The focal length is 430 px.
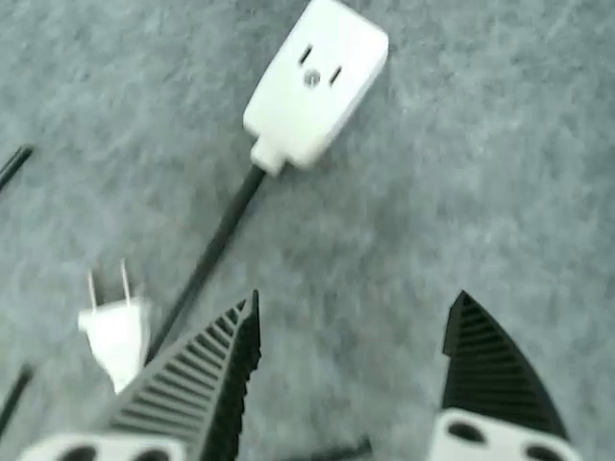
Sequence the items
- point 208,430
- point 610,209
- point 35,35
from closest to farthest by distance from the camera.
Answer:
point 208,430, point 610,209, point 35,35

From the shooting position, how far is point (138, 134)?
0.169m

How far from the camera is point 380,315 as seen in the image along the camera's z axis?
0.156 meters

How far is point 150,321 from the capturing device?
0.537 feet

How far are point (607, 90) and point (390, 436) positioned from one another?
0.145 meters

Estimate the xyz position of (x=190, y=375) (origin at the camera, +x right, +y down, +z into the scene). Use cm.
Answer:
(-2.4, 3.0, 9.1)

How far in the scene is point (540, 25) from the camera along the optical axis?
157 mm

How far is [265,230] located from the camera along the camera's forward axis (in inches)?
6.36

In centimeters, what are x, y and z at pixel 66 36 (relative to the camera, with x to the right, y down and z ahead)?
(-9.6, -7.8, 17.4)

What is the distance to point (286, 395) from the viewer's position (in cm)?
15.7

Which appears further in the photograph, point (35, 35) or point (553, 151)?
point (35, 35)

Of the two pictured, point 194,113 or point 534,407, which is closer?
point 534,407

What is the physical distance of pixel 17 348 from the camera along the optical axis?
16.8cm

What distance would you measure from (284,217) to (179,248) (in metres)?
0.042

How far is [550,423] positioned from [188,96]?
15.3cm

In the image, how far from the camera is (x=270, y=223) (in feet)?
0.530

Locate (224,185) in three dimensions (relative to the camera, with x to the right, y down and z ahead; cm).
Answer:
(-3.1, -1.7, 16.4)

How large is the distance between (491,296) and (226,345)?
0.098m

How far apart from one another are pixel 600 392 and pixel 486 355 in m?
0.084

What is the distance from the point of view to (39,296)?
16.9cm

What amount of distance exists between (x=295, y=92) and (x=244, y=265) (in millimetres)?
64

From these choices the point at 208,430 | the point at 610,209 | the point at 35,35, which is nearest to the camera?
the point at 208,430
